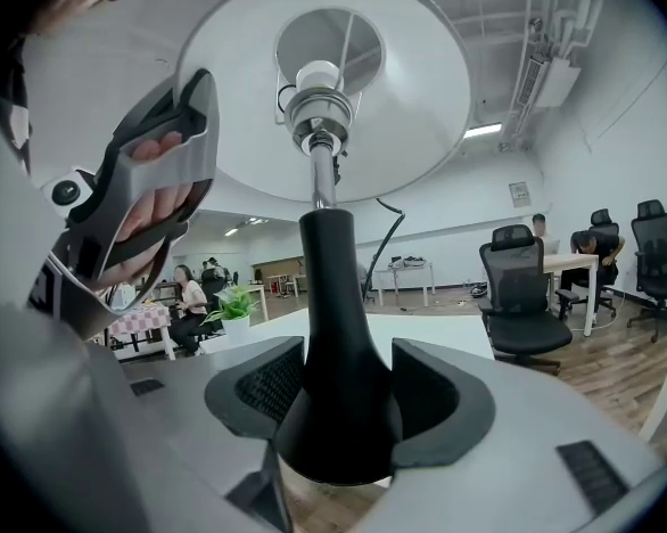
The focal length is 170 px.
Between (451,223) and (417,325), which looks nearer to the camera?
(417,325)

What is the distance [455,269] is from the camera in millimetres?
3486

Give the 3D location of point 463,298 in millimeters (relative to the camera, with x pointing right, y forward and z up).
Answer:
(2357, 2641, -625)

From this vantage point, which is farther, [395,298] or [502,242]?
[395,298]

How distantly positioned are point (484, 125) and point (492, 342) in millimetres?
2967

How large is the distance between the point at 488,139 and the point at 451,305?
3364mm

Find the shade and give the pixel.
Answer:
[419, 95]

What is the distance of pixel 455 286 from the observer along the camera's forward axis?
3.50m

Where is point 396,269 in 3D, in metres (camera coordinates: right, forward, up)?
(1.157, 3.038, -0.059)

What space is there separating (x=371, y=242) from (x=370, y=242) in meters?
0.03

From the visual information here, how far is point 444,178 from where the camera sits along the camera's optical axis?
3.30m

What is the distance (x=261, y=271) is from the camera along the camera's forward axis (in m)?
6.00

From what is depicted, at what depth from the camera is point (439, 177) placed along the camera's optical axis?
335.7 cm

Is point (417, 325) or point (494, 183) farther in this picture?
point (494, 183)

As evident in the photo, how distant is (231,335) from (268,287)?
572.0 centimetres

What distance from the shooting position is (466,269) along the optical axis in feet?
10.94

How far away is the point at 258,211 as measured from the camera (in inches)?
134.46

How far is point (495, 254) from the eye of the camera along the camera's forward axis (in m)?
1.00
